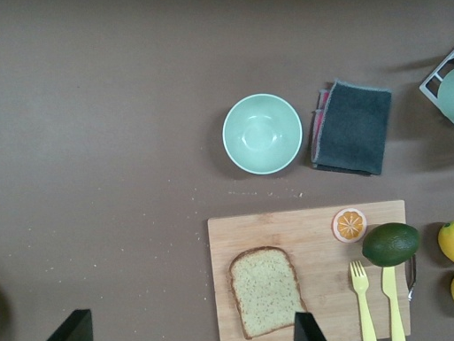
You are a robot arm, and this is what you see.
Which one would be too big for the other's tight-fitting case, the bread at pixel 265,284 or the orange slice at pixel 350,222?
the bread

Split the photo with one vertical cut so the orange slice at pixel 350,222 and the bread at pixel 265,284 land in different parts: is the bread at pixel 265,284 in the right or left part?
left

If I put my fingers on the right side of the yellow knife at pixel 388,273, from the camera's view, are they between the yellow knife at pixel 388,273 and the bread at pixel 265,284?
no

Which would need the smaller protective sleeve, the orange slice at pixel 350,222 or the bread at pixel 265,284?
the orange slice

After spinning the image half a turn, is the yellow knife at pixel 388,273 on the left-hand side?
yes

